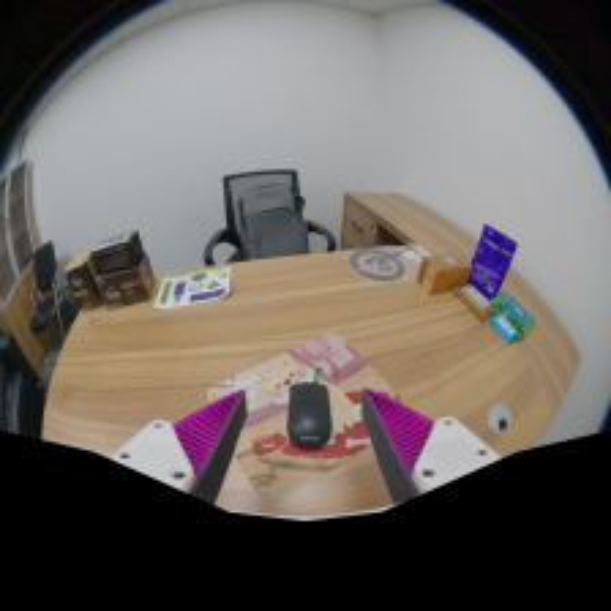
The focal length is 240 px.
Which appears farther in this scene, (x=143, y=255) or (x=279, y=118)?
(x=279, y=118)

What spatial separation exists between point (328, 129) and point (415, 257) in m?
1.238

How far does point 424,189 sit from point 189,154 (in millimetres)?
1557

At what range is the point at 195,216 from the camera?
4.891ft

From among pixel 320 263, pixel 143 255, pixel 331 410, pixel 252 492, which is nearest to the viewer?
pixel 252 492

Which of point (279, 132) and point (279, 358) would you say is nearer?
point (279, 358)

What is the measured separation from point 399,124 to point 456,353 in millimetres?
1658

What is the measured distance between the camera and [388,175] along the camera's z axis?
159.2 centimetres

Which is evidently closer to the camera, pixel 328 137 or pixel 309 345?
pixel 309 345

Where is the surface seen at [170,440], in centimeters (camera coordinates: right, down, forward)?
(-6.0, 6.0, 7.9)

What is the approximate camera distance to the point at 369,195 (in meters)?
1.329

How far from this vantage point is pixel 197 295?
528 millimetres

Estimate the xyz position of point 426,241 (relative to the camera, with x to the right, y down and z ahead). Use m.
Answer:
(0.473, -0.247, 0.827)

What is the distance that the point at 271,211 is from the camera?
1.129m

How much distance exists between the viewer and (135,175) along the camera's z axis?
1144mm

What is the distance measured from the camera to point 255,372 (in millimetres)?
375

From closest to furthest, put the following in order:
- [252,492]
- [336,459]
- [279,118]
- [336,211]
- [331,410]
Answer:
[252,492]
[336,459]
[331,410]
[279,118]
[336,211]

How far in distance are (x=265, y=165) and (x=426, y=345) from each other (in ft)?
4.921

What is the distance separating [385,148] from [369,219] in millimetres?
876

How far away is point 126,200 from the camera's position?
122.9cm

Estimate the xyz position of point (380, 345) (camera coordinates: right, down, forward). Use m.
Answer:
(0.140, 0.076, 0.430)

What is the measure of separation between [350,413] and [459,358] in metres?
0.260

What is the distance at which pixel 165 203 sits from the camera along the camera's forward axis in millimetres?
1358
